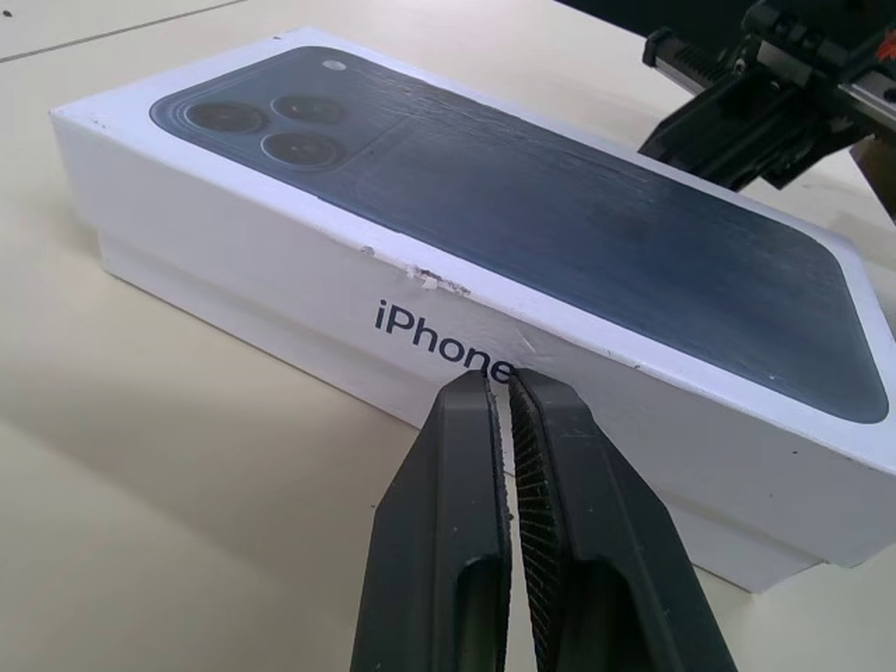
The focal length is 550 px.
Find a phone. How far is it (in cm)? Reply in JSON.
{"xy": [536, 224], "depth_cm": 11.9}
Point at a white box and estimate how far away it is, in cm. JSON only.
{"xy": [776, 483], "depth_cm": 9.6}
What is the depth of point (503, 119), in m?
0.162
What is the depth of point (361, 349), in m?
0.116
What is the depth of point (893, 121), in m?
0.157
